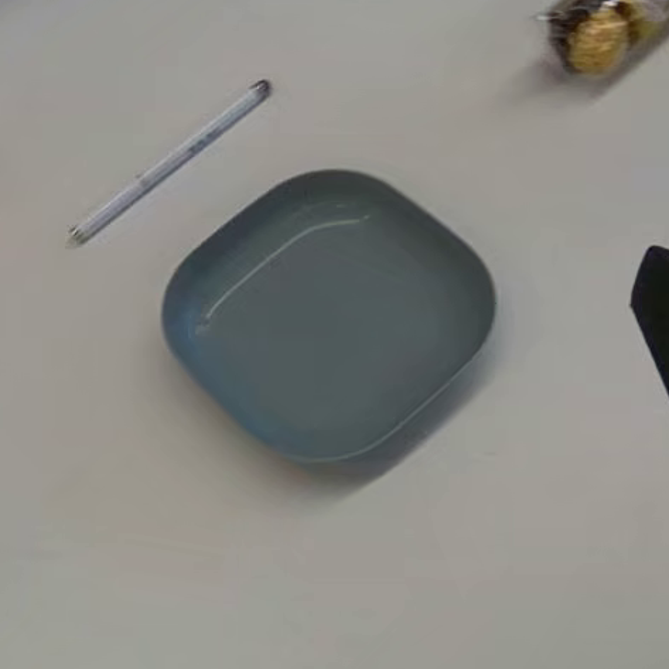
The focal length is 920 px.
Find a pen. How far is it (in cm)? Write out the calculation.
Location: (252, 96)
Edge pixels: (70, 242), (269, 85)
Span in pixels = sqrt((269 - 70)**2 + (242 - 85)**2) = 253 px
Real span ~ 14.1 cm
Distance = focal length * real span / span in pixels = 920 * 14.1 / 253 = 51.3 cm
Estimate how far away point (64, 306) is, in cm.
46.7
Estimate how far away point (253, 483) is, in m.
0.400
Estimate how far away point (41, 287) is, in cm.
47.5
